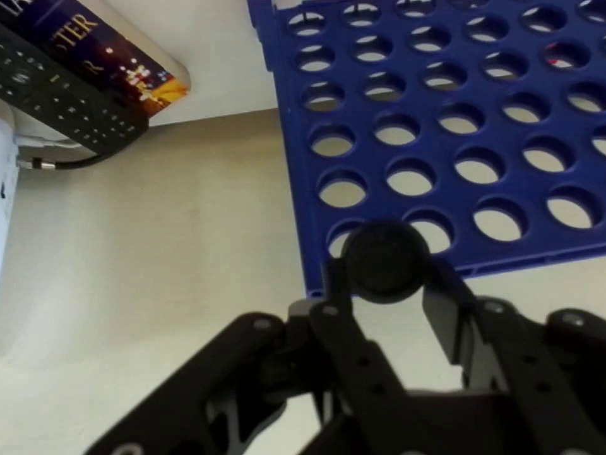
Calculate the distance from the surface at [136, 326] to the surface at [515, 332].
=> 13.5 in
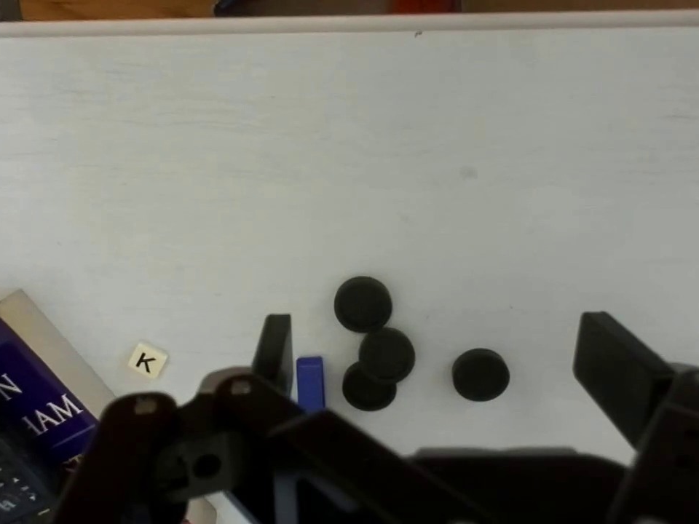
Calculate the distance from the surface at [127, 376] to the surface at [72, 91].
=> 6.4 in
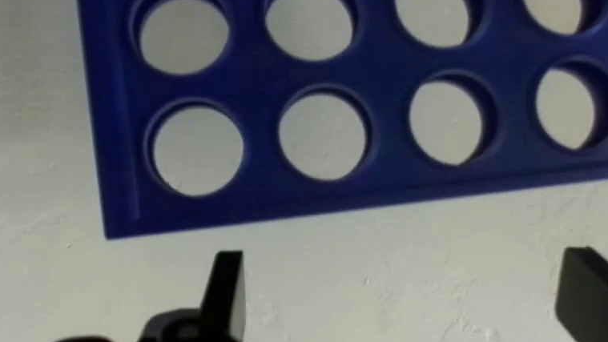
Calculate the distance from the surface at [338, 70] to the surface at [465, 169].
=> 1.8 in
